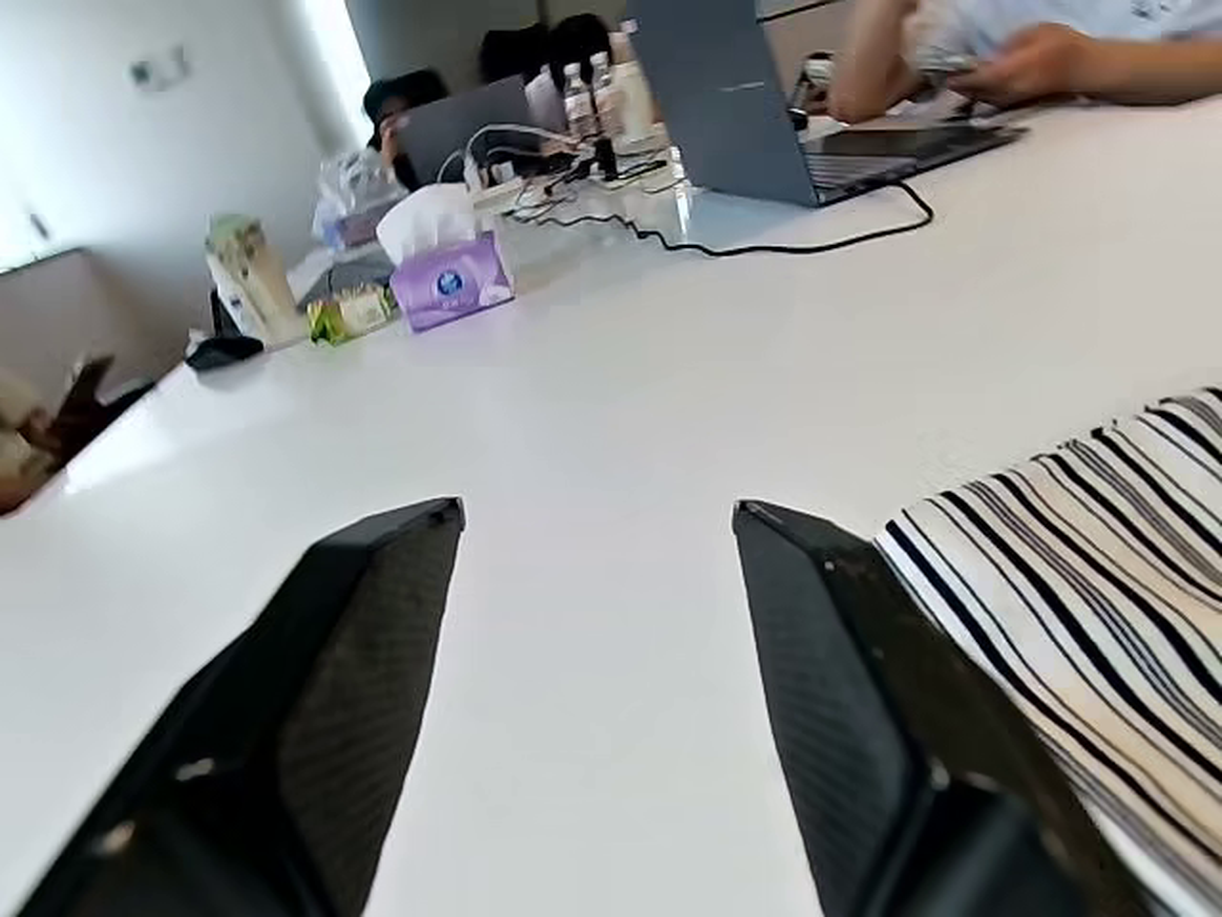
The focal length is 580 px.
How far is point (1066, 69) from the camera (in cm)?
53.7
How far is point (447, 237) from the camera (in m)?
0.613
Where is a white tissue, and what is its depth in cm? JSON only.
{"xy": [424, 220], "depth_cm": 60.9}
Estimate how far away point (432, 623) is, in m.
0.087
